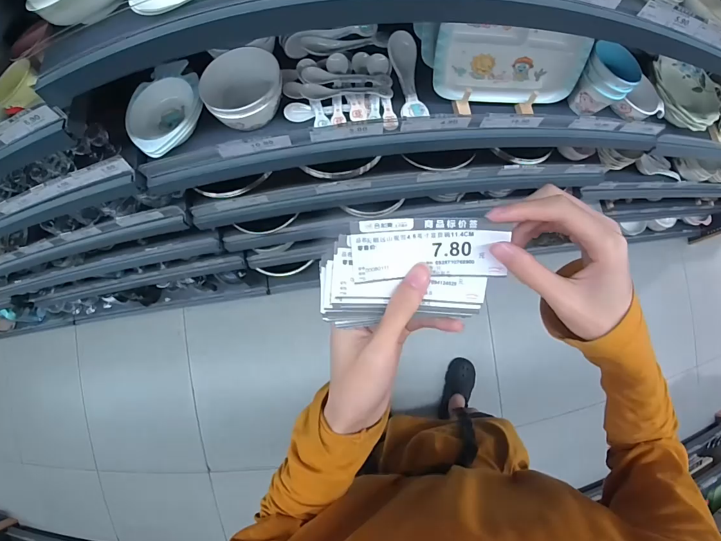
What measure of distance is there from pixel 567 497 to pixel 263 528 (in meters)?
0.29

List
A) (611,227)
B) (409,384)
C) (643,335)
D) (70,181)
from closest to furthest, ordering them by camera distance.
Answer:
(611,227), (643,335), (70,181), (409,384)

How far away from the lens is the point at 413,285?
24.4cm

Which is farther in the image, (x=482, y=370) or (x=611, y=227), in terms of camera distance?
(x=482, y=370)

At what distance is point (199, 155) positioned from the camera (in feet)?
1.66

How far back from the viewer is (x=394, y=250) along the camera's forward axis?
242mm

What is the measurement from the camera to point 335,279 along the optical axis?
0.24 metres

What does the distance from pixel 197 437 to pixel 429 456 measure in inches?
48.22

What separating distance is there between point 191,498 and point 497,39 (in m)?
1.81

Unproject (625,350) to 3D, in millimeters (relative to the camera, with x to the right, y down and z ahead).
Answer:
(185, 53, 226)

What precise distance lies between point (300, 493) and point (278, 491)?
1.25 inches

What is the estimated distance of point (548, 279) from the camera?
8.79 inches

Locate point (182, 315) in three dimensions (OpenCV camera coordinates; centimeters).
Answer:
(-71.8, 17.2, 147.0)

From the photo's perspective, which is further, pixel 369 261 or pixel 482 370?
pixel 482 370

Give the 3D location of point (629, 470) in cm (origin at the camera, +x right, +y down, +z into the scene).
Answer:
(26.5, 19.3, 28.3)

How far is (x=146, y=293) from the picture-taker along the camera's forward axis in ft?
4.15

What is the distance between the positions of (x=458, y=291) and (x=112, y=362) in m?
1.68

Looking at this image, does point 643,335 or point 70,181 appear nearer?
point 643,335

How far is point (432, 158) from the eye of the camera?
0.73m

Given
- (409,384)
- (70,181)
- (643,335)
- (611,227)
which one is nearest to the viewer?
(611,227)

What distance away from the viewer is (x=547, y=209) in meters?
0.21

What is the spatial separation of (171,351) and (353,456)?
4.598ft

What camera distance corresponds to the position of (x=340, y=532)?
0.935 ft
